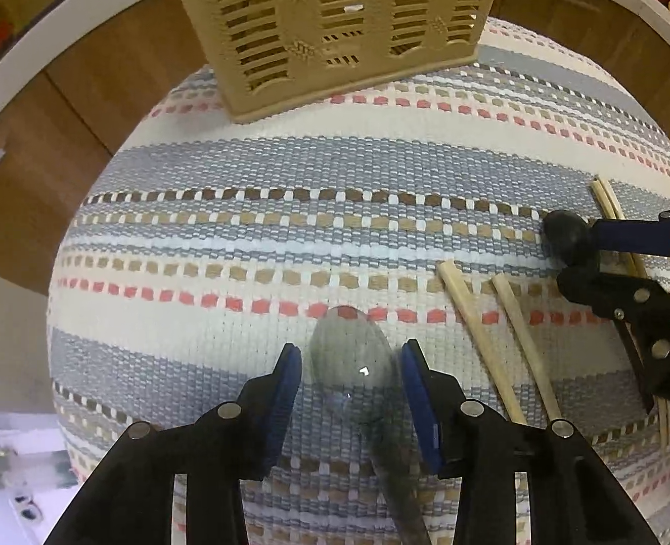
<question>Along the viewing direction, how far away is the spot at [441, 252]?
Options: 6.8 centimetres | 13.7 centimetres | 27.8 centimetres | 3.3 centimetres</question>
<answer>13.7 centimetres</answer>
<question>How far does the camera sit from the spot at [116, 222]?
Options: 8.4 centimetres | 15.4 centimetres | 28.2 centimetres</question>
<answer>15.4 centimetres</answer>
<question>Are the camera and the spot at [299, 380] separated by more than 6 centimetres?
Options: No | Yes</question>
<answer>Yes</answer>
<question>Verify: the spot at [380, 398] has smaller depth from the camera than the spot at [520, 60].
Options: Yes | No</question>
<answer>Yes</answer>
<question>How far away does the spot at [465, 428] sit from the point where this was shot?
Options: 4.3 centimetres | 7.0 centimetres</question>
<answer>7.0 centimetres</answer>
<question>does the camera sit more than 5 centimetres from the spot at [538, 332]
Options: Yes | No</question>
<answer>Yes</answer>
